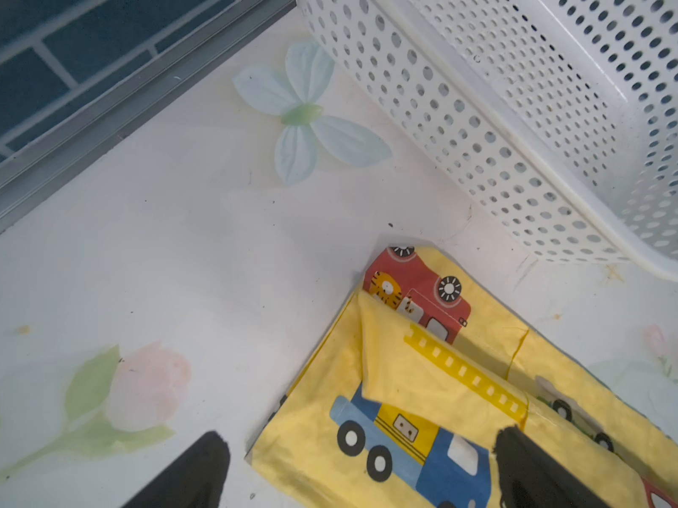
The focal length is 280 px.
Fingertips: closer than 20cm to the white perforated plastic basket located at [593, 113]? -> No.
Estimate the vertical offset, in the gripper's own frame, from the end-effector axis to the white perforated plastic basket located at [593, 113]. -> Up: 8.9cm.
